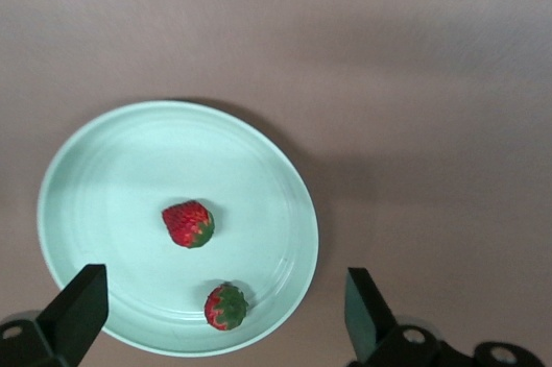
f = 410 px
Does the extended centerline of the gripper come within 2 centimetres of the red strawberry at pixel (190, 222)? True or false? false
What horizontal-and-vertical displacement aligns the gripper with the mint-green plate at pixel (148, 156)? Use cm. left: 6.4 centimetres, up: 3.7 centimetres
Along the tool's pointing axis, how far past the tip is the red strawberry at pixel (190, 222)? Use cm. 11.0 centimetres
Report the distance the mint-green plate lies ahead of the fingertips along the gripper's heading. Use cm. 12.9 centimetres
